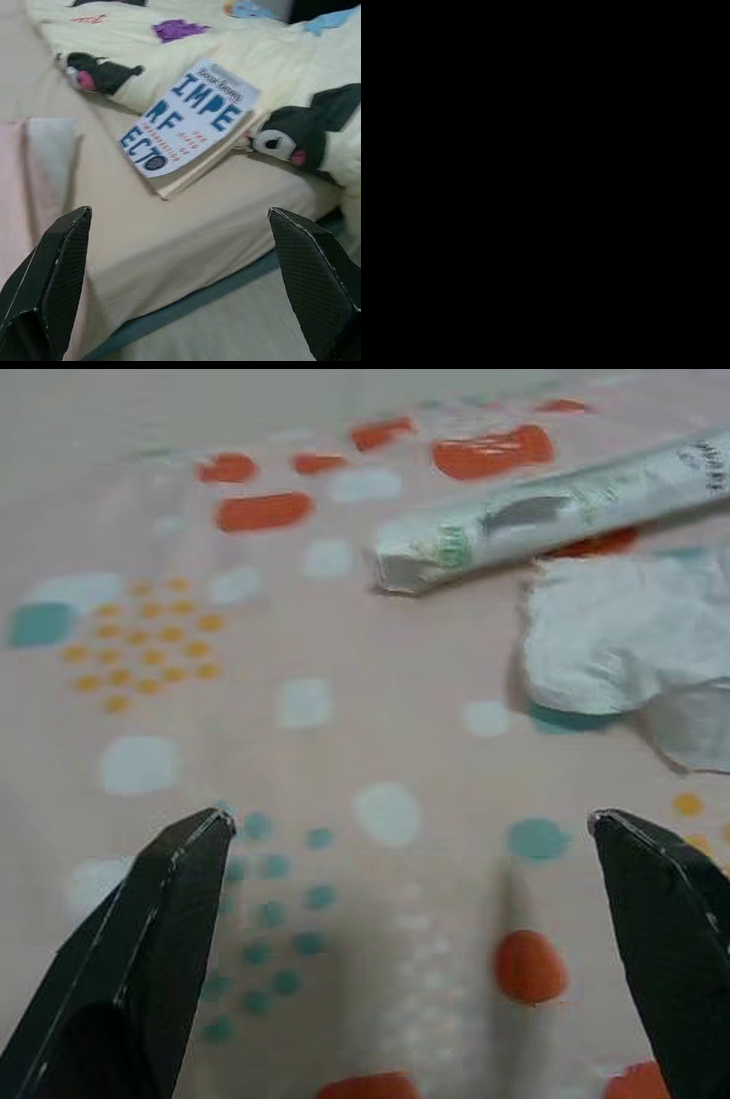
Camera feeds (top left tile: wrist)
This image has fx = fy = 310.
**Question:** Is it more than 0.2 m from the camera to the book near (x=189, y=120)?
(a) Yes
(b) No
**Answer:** (a) Yes

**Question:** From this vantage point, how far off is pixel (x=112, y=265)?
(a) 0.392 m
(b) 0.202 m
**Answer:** (a) 0.392 m

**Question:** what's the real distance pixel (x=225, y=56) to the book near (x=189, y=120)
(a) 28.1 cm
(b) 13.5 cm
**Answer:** (b) 13.5 cm

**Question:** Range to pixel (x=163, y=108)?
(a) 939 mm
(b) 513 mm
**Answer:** (b) 513 mm

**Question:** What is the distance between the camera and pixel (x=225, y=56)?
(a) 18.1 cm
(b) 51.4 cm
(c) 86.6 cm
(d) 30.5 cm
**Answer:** (b) 51.4 cm

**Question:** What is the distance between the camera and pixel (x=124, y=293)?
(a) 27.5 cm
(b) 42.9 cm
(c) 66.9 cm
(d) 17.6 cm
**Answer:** (b) 42.9 cm

